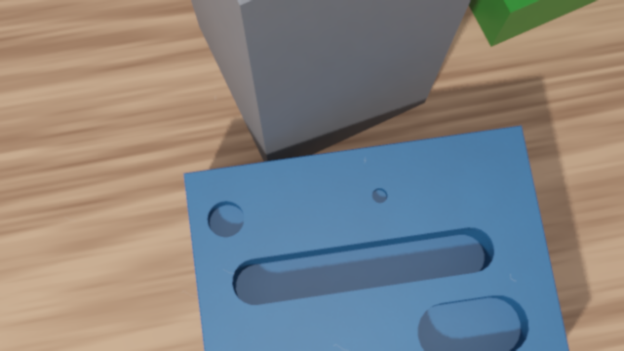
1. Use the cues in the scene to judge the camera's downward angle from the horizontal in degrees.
77°.
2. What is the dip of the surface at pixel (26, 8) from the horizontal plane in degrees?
0°.
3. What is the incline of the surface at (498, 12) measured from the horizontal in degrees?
90°.
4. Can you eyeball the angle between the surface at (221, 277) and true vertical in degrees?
90°.
